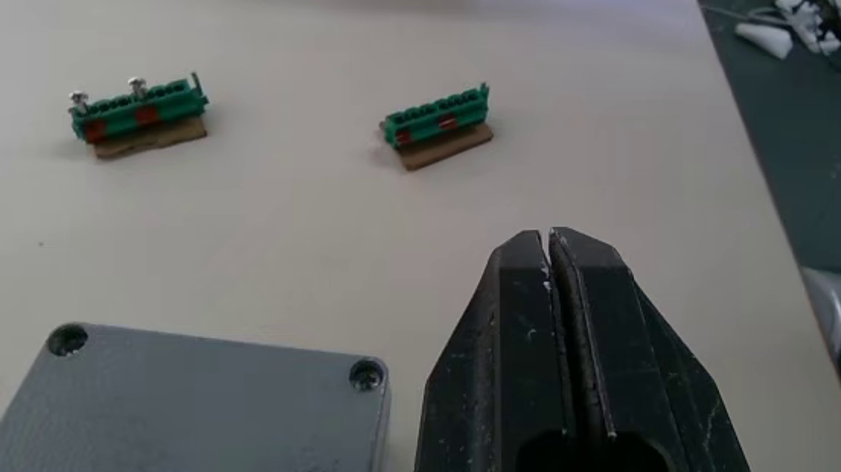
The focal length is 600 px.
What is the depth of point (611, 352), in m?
0.07
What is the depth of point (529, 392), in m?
0.06
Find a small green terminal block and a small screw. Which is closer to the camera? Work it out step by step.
Small green terminal block: pixel (462, 110), depth ≈ 25.8 cm
Small screw: pixel (79, 99), depth ≈ 22.9 cm
Depths: 22.9 < 25.8
Closer to the camera: small screw
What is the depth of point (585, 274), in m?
0.07
